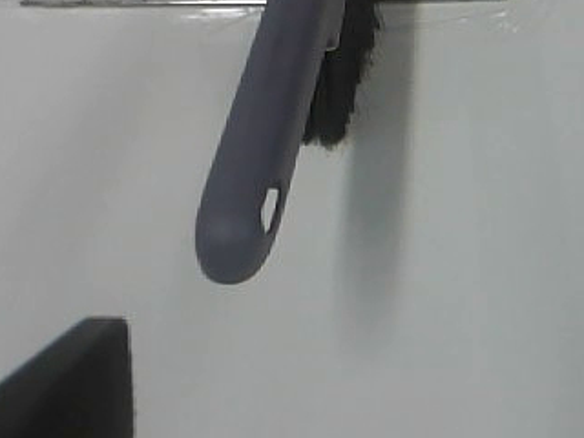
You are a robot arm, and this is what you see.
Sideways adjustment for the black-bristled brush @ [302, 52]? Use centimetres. 2.8 centimetres left
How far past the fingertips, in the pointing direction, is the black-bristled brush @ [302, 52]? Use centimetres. 25.7 centimetres
